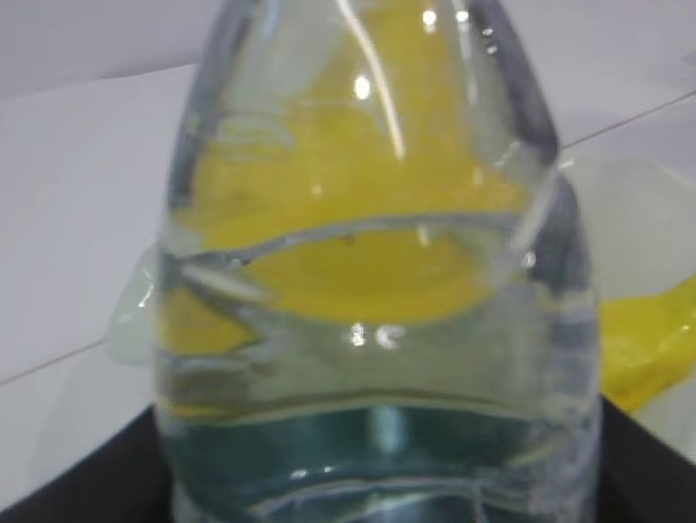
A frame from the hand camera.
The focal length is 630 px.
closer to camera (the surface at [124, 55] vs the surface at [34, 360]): the surface at [34, 360]
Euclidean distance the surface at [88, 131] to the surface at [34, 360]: 27.4 centimetres
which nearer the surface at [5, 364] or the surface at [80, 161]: the surface at [5, 364]
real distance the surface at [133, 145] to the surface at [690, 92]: 39.4 centimetres
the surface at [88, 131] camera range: 47.1 centimetres
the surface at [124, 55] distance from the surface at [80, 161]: 47.7 centimetres
